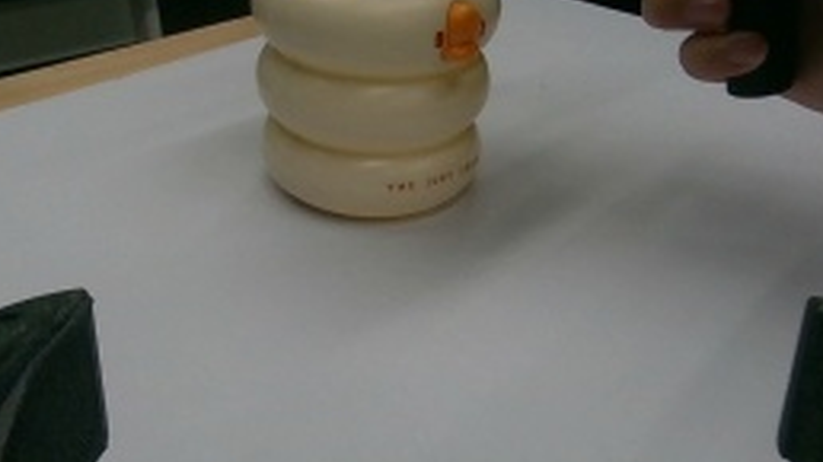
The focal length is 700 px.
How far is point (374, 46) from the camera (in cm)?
25.6
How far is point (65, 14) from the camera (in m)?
1.613
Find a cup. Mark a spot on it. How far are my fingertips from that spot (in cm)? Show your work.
Where the fingertips would meet: at (429, 330), depth: about 11.4 cm
Cup: at (371, 65), depth: about 26.2 cm
Forward = object depth - fingertip depth = 26.2 - 11.4 = 14.8 cm
Right of the fingertips: about -0.9 cm
Down from the fingertips: about -9.0 cm
Distance = sqrt(forward^2 + right^2 + down^2) = sqrt(14.8^2 + (-0.9)^2 + (-9.0)^2) = 17.3 cm
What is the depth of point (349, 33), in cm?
25.5
